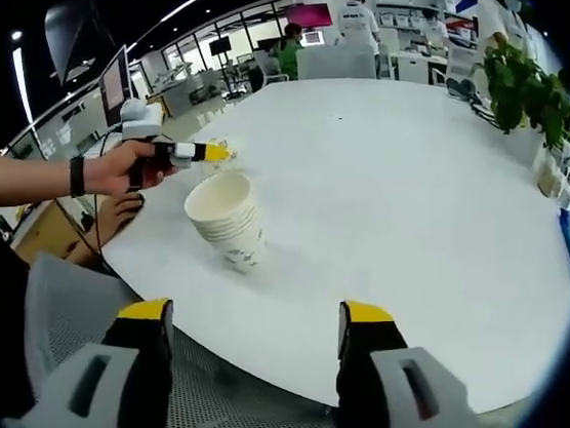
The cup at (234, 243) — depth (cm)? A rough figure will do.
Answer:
22 centimeters
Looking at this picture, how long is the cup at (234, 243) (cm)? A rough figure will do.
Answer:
12 centimeters
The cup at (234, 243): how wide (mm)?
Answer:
65 millimeters
